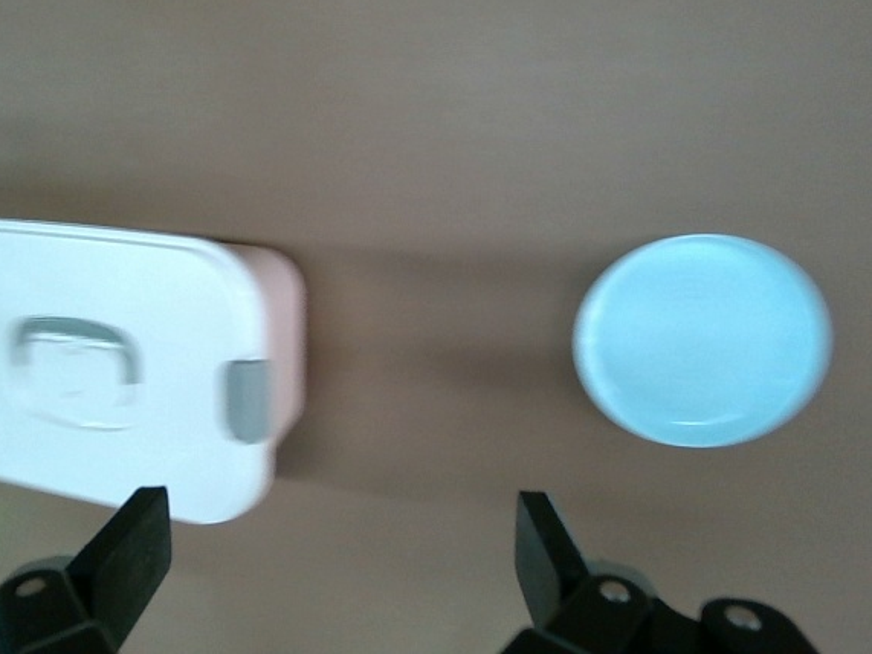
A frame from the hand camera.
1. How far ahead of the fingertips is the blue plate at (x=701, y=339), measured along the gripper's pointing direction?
33.1 centimeters
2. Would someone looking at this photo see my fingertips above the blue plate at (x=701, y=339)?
No
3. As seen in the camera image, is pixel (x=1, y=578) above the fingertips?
No
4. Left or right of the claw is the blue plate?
Right
